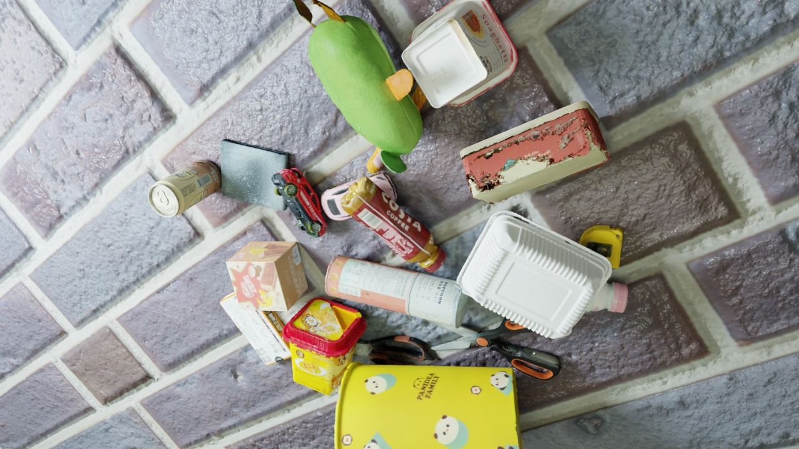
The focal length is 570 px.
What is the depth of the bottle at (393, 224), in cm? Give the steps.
Opposite edges: (349, 187), (440, 266)
Physical size parallel to the image plane ≈ 17.6 cm
Size in the image = √((440 - 349)² + (266 - 187)²) = 121 px
Distance from the camera = focal length × physical size / size in the image = 570 × 17.6 / 121 = 82.9 cm
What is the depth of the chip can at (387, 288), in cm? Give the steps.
Opposite edges: (327, 269), (465, 309)
Physical size parallel to the image plane ≈ 22.2 cm
Size in the image = √((465 - 327)² + (309 - 269)²) = 144 px
Distance from the camera = focal length × physical size / size in the image = 570 × 22.2 / 144 = 87.9 cm
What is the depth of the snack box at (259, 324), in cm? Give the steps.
Opposite edges: (233, 292), (283, 359)
Physical size parallel to the image plane ≈ 15.3 cm
Size in the image = √((283 - 233)² + (359 - 292)²) = 84 px
Distance from the camera = focal length × physical size / size in the image = 570 × 15.3 / 84 = 103.8 cm
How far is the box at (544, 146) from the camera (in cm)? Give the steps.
Opposite edges: (465, 178), (600, 129)
Physical size parallel to the image plane ≈ 17.9 cm
Size in the image = √((600 - 465)² + (178 - 129)²) = 144 px
Distance from the camera = focal length × physical size / size in the image = 570 × 17.9 / 144 = 70.9 cm
